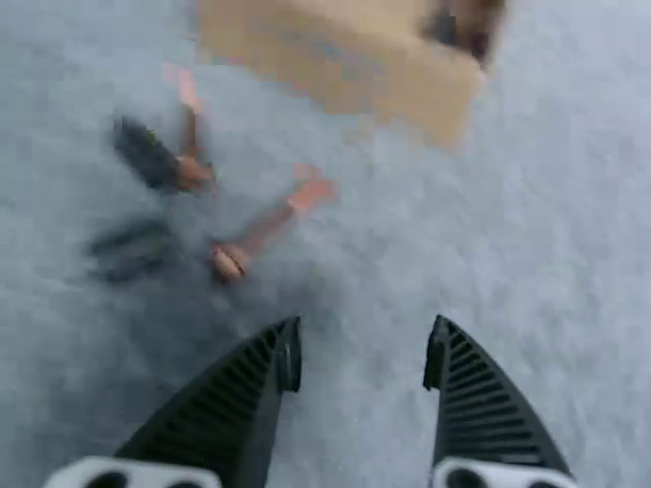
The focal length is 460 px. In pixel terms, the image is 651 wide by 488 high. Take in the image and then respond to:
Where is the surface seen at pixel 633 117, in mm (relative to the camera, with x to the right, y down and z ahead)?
(183, -79, 286)

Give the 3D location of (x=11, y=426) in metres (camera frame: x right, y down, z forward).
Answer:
(-0.120, 0.067, 0.167)

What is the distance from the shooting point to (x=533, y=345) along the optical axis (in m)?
0.20

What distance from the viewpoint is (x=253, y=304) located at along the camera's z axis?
19.9cm

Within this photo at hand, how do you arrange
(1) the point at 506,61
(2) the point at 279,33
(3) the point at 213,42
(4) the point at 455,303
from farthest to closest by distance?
(1) the point at 506,61, (3) the point at 213,42, (2) the point at 279,33, (4) the point at 455,303

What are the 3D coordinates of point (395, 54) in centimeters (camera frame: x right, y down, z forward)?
(2.6, -8.9, 21.5)

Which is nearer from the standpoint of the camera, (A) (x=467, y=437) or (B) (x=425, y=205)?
(A) (x=467, y=437)

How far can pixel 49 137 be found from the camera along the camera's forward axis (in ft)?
0.75

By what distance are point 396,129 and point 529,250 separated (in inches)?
3.75

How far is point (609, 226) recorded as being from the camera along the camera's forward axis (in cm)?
24.2

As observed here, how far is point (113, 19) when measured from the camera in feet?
0.91

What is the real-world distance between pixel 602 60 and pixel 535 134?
0.10 metres

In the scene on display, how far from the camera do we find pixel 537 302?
0.707 ft

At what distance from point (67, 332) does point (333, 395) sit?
11.0 cm

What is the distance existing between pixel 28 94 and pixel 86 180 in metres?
0.07

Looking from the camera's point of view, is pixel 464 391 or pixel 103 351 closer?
pixel 464 391

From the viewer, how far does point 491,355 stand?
20.0cm

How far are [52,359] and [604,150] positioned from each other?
29.8 cm

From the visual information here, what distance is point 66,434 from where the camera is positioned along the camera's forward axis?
0.551ft

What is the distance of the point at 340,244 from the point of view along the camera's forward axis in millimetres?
219

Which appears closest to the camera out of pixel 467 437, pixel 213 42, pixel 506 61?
pixel 467 437

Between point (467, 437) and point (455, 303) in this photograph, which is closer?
point (467, 437)

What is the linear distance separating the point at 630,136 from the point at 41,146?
326 mm
